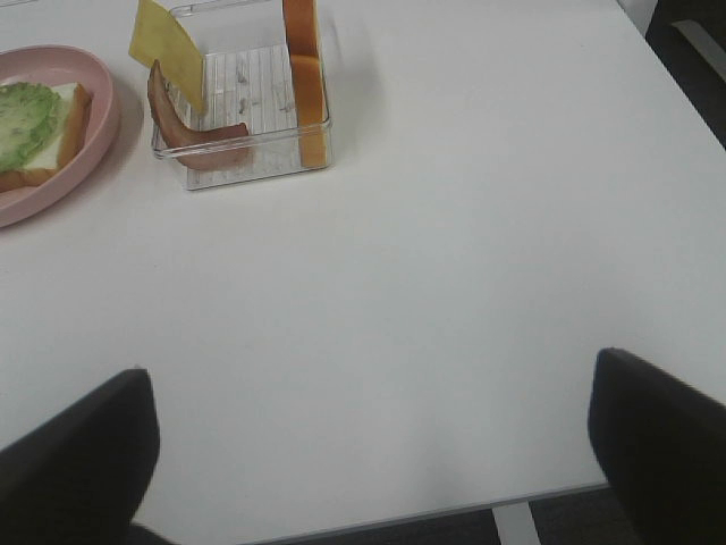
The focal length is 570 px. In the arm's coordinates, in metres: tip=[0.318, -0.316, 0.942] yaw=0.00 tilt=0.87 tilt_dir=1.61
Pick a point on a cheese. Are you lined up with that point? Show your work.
Cheese: pixel (160, 39)
Going straight down, the gripper lands at: (371, 501)
Error right in the picture ≈ -0.167 m
Error up in the picture ≈ 0.347 m
Picture right, in the arm's axes = (cos(yaw), sin(yaw)) = (cos(0.00), sin(0.00)) = (1.000, 0.000)
Picture up, in the arm's axes = (-sin(yaw), cos(yaw)) = (0.000, 1.000)
Move = error right × picture right + error up × picture up = -0.167 × (1.000, 0.000) + 0.347 × (0.000, 1.000) = (-0.167, 0.347) m
Goal = tip + move = (0.318, -0.316) + (-0.167, 0.347) = (0.151, 0.031) m
Distance to move = √((-0.167)² + 0.347²) = 0.385 m
Lined up (within 0.02 m)? 0.385 ≥ 0.02, so no
